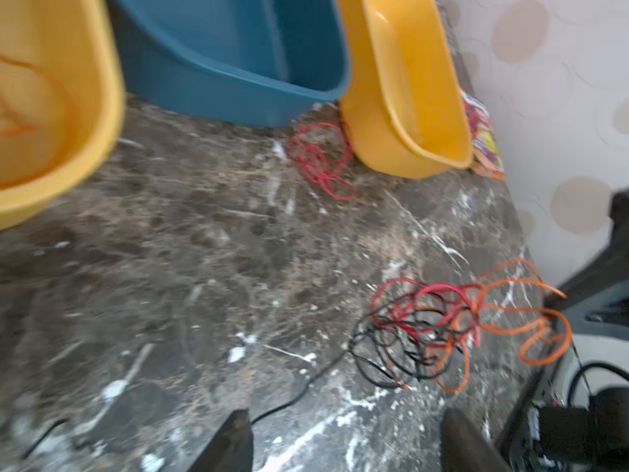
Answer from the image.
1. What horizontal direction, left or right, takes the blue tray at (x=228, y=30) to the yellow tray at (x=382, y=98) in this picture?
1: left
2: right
2
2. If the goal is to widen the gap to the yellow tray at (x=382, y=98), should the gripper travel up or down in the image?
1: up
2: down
2
